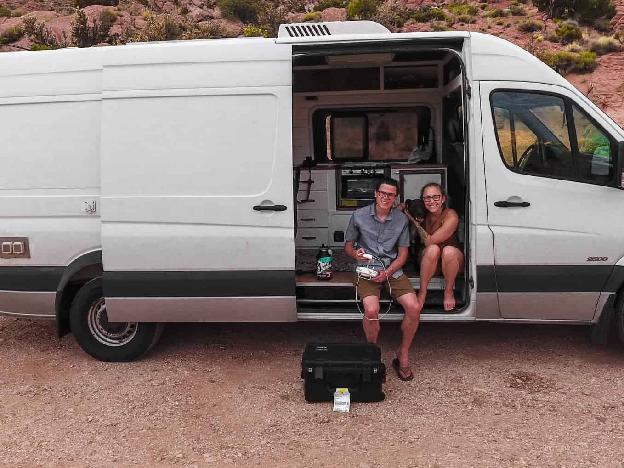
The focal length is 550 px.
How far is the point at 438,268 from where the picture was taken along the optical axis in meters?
4.60

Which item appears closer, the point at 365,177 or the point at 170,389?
the point at 170,389

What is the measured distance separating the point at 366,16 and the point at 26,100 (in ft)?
94.6

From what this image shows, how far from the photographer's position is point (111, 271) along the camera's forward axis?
4.26 m

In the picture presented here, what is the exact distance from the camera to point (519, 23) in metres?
25.9

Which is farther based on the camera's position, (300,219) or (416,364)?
(300,219)

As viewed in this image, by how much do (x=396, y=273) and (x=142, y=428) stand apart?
2.16 metres

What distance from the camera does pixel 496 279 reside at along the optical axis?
164 inches

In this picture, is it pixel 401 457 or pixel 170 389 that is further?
pixel 170 389

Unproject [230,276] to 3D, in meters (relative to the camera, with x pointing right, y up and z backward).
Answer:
(-0.62, -0.32, -4.23)

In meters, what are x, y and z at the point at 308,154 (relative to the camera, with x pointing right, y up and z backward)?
(-0.04, 0.90, -6.11)

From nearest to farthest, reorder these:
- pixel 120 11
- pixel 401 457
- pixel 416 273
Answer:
pixel 401 457
pixel 416 273
pixel 120 11

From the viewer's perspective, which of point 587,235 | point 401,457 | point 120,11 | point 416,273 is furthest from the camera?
point 120,11

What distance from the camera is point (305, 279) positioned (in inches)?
189

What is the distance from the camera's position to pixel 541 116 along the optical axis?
13.3 ft

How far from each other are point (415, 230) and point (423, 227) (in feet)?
0.50

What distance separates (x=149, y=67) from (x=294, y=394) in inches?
106

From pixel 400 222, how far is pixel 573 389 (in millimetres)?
1761

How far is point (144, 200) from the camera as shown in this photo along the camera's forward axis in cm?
416

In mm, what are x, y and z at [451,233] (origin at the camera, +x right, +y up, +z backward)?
(1124, 8, -4399)

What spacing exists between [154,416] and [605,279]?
343cm

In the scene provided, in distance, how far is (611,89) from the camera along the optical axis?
57.0 feet

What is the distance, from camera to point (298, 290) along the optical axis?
4.64 m
